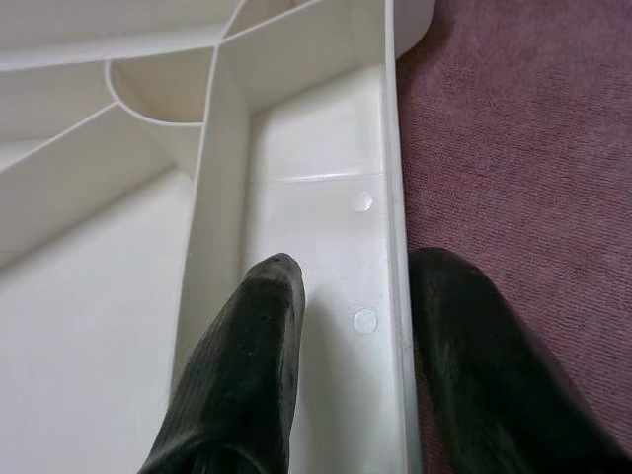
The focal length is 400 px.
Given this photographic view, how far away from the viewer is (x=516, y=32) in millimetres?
151

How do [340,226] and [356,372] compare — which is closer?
[356,372]

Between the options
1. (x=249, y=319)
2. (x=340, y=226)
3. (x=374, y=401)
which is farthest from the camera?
(x=340, y=226)

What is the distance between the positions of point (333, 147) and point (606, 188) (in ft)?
0.286

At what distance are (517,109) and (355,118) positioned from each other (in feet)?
0.183

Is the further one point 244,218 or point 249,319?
point 244,218

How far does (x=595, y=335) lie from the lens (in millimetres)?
104

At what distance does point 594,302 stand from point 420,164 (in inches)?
2.59

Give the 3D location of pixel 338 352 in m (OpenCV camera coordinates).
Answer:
(0.005, 0.031, 0.109)

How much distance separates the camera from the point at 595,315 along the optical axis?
0.348 ft

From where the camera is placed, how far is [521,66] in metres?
0.144

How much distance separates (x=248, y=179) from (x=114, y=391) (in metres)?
0.082

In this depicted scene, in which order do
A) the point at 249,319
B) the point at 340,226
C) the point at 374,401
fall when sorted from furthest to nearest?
the point at 340,226 > the point at 374,401 > the point at 249,319

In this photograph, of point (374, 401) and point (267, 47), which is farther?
point (267, 47)

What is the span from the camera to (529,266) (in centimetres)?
11.5

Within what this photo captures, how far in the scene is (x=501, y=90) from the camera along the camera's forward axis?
0.463 feet

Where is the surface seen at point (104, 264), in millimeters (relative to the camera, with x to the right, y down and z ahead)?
(-78, 9, 144)

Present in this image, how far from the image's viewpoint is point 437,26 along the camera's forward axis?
160 mm

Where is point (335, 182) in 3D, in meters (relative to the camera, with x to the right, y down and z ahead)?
(0.005, -0.019, 0.137)

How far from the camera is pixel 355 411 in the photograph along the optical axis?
102 mm

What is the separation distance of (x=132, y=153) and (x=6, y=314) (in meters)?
0.076

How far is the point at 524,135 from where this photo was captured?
0.132m

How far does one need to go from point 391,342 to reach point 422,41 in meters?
0.121
